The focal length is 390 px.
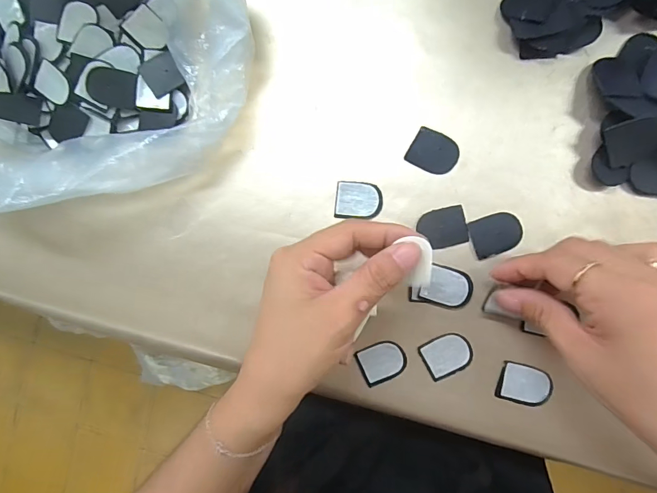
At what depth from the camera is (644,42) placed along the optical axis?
26.6 cm

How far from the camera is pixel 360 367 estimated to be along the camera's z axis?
11.39 inches

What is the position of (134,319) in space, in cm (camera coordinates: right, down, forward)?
(-16.1, 6.0, 31.6)

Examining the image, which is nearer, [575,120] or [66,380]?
[575,120]

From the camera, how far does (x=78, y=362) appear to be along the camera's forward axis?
1.11 meters

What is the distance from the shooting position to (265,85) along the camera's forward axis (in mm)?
297

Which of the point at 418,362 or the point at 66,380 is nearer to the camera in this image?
the point at 418,362

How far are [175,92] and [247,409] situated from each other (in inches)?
9.31

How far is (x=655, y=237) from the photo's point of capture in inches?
10.55

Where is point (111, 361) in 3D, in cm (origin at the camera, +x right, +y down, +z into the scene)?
(-63.2, 33.5, 111.0)

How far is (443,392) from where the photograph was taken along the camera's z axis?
0.954 ft

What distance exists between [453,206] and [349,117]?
10.0 cm

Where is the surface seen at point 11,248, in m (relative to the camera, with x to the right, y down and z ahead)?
(-0.277, 0.002, 0.329)

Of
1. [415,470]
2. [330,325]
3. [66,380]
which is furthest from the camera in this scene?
[66,380]

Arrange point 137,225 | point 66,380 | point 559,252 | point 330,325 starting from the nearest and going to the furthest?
point 330,325
point 559,252
point 137,225
point 66,380

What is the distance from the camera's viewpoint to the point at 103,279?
32.0 cm

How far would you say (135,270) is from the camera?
0.31 meters

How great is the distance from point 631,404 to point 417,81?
23.1cm

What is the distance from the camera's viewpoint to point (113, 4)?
28.8 centimetres

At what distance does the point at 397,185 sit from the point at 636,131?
0.15 metres

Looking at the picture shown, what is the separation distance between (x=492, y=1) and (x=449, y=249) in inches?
6.92

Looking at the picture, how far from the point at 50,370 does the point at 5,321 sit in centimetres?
24.7

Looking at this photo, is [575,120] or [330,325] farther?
[575,120]
